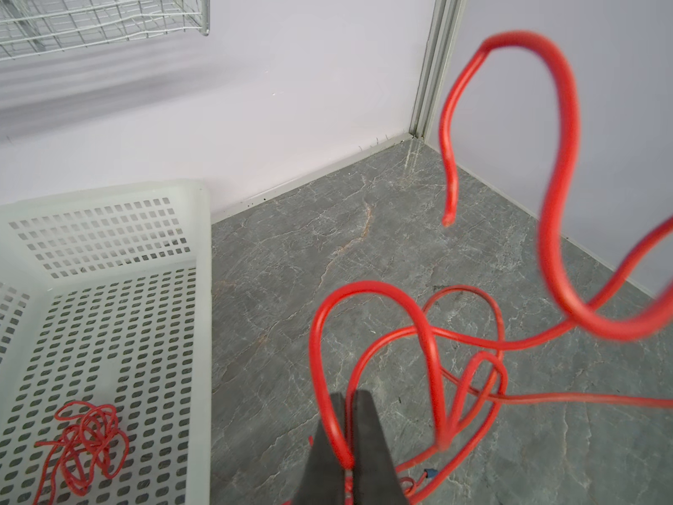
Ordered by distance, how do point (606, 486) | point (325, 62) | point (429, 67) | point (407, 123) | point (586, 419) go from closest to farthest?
point (606, 486) < point (586, 419) < point (325, 62) < point (429, 67) < point (407, 123)

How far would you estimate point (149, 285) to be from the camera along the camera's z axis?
37.5 centimetres

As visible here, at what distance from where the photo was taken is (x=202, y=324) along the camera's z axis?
0.779ft

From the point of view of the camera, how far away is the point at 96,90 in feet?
1.04

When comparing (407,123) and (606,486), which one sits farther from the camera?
(407,123)

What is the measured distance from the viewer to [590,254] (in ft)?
1.40

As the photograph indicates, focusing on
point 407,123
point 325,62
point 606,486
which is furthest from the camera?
point 407,123

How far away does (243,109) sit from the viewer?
0.42m

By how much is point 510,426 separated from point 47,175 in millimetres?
572

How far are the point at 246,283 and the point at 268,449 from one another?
0.607 feet

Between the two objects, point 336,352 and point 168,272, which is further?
point 168,272

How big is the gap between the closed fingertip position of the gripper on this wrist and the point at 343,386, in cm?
23.2

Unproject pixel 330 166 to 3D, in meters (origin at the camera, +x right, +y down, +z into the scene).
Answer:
(-0.011, -0.157, 0.554)

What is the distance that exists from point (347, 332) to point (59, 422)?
0.30m

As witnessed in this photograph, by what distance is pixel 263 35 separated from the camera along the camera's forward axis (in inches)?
14.76

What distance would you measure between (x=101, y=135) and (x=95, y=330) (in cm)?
21.4

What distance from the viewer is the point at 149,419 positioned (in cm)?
28.6

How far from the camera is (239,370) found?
0.32 metres

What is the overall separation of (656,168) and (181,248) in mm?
649

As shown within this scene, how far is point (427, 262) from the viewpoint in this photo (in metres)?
0.41

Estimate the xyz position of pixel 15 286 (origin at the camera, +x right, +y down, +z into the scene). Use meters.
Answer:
(-0.375, 0.037, 0.341)

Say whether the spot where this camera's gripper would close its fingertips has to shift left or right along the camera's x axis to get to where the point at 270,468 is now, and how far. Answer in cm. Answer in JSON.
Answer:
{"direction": "left", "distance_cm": 6.2}

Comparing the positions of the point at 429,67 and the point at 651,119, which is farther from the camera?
the point at 429,67

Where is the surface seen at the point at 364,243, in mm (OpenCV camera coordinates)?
(43, -13, 432)

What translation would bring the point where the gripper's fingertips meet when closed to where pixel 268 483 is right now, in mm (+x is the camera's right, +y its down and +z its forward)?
(-62, 145, 165)

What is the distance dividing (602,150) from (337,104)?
1.374ft

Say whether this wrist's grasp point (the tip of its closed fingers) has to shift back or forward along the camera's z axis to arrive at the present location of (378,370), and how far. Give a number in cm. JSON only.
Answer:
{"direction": "forward", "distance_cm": 22.5}
